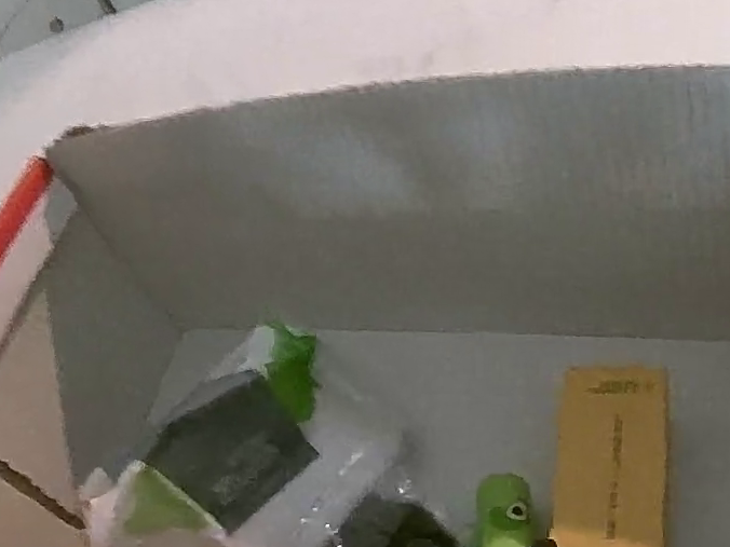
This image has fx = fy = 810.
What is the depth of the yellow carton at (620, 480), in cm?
21.5
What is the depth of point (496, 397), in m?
0.269
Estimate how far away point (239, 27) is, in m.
0.473
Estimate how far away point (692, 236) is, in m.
0.222
